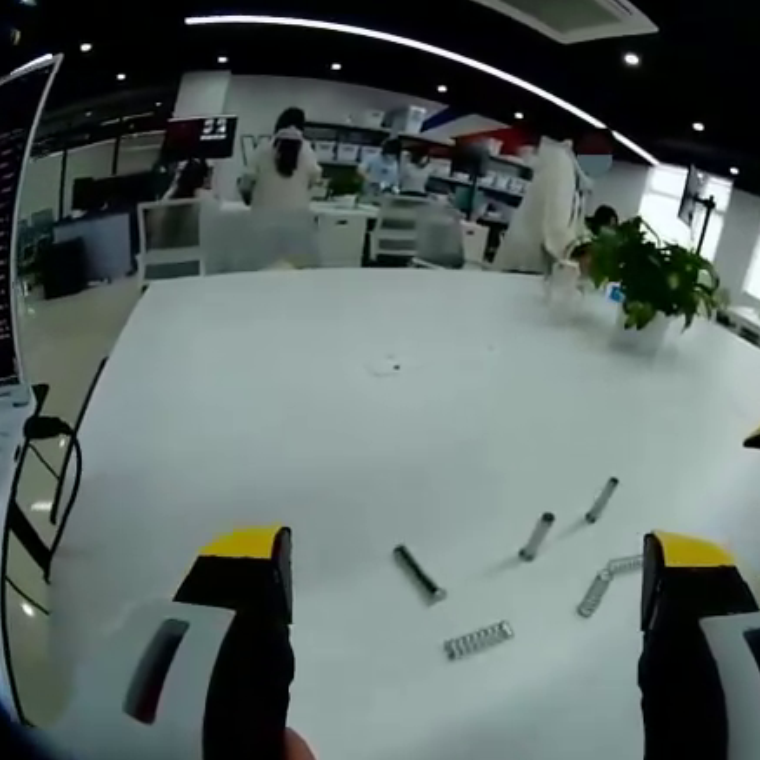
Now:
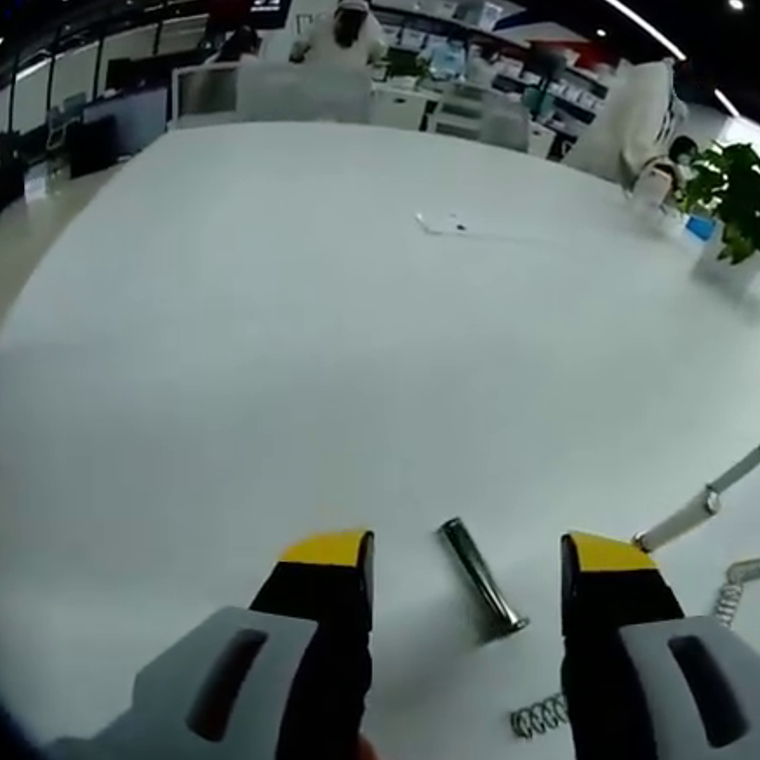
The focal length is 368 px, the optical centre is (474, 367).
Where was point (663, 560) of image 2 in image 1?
[547, 563]
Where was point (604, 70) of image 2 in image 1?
[527, 152]
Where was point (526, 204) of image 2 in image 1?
[450, 327]
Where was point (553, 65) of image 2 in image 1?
[479, 159]
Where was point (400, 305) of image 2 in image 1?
[360, 431]
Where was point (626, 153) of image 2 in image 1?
[547, 242]
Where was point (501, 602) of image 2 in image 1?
[434, 585]
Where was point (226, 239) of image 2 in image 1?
[235, 394]
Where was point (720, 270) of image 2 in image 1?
[630, 337]
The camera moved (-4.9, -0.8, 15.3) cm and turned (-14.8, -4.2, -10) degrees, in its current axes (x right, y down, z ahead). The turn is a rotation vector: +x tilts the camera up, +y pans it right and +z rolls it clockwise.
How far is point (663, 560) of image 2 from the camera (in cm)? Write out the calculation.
Match in image 1: (547, 563)
Lens distortion: too large to triangulate
Estimated depth ≈ 17.8 cm
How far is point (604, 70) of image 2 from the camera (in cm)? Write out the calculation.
Match in image 1: (527, 152)
Lens distortion: too large to triangulate
Estimated depth ≈ 400.9 cm
